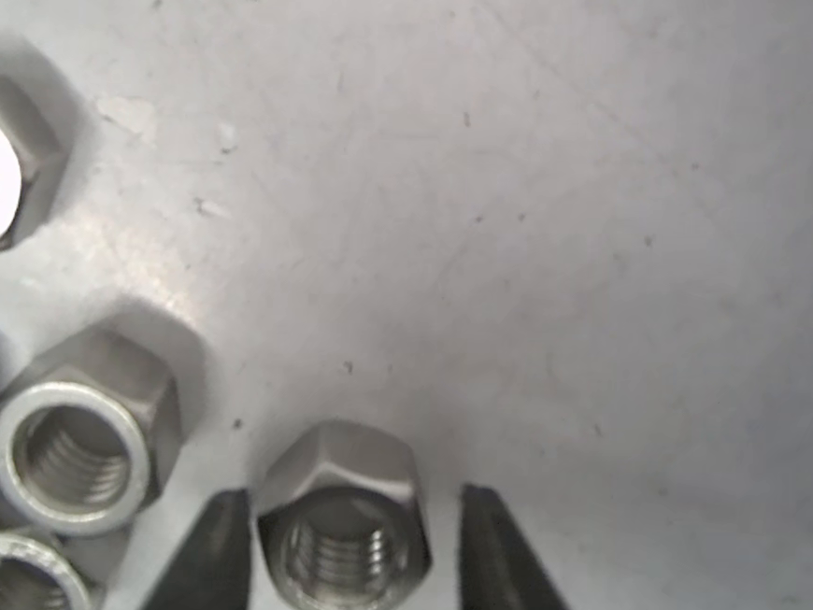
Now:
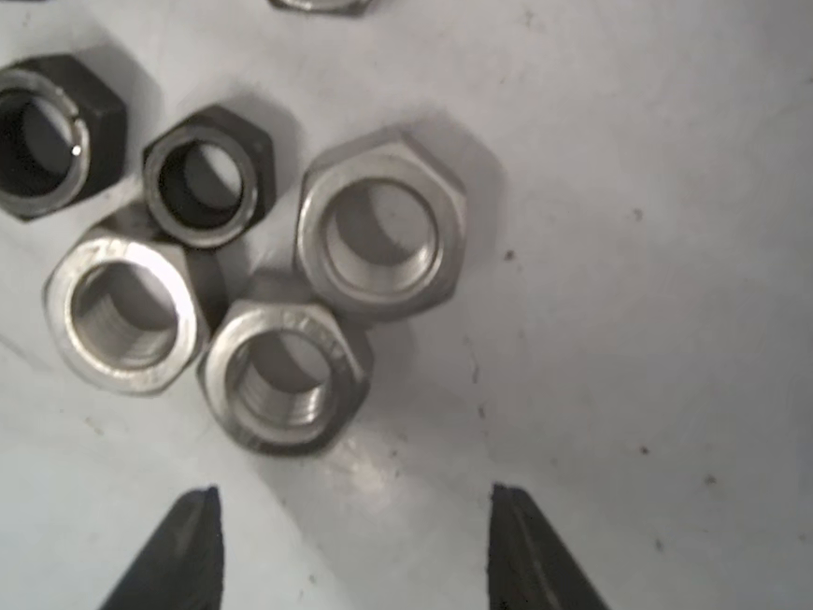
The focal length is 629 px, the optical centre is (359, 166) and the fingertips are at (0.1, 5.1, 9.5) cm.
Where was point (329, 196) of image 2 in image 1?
[12, 430]
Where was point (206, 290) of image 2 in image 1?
out of view
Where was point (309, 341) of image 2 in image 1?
[32, 563]
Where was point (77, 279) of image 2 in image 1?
out of view
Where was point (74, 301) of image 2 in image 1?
out of view
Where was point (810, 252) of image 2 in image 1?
[519, 373]
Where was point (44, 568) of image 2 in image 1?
out of view
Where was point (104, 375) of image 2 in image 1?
out of view
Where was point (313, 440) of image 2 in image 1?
out of view
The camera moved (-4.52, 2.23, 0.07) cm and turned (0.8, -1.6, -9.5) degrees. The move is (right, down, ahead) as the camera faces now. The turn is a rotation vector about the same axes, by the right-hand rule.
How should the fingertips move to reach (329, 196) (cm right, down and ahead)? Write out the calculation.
Match in image 1: (12, 430)
Lens distortion: small
Corrected for the turn = (12, 430) rotated by (-0.8, 1.6, 9.5) degrees = (-6, 377)
Parallax in x = -6 − 329 = -335 px
Pixels from centre = -6 − 359 = -365 px
Depth = (focal length × move right − pixels from centre × move ahead) ÷ parallax = (629 × (-4.52) − (-365) × 0.07) ÷ (-335) = (-2843.08 − (-25.55)) ÷ (-335) = -2817.53 ÷ (-335) = 8.4 cm
Right of the camera = (x − centre x) × depth ÷ focal length = (329 − 359) × 8.4 ÷ 629 = -0.4 cm
Down from the camera = (y − centre y) × depth ÷ focal length = (196 − 166) × 8.4 ÷ 629 = 0.4 cm
From the fingertips = (right, down, depth) − fingertips = (-0.4, 0.4, 8.4) − (0.1, 5.1, 9.5) = (-0.5, -4.7, -1.1) cm
Would the fingertips close on that exact spot? no
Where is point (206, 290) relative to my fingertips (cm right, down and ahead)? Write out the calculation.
Match in image 1: out of view, so can't triangulate
Depth by eye ≈ 9.5 cm
Right of the camera ≈ -2.3 cm
Down from the camera ≈ 1.7 cm
From the fingertips = (right, down, depth) − fingertips = (-2.3, 1.7, 9.5) − (0.1, 5.1, 9.5) = (-2.4, -3.4, 0.0) cm
Would the fingertips close on that exact spot? no
